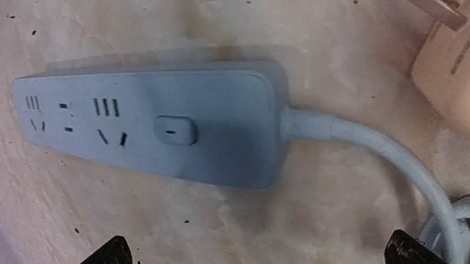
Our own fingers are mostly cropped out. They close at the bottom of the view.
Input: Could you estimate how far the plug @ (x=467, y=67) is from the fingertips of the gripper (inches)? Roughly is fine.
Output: 3in
